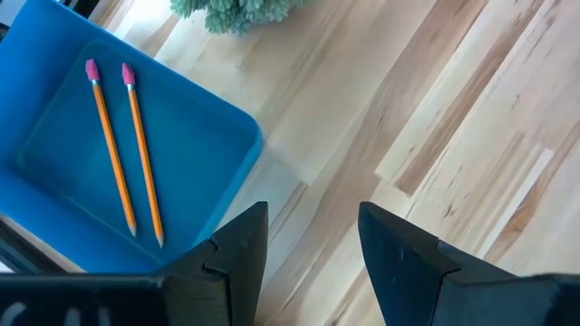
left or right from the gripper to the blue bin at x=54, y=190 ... left
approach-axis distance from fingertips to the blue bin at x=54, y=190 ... 200 mm
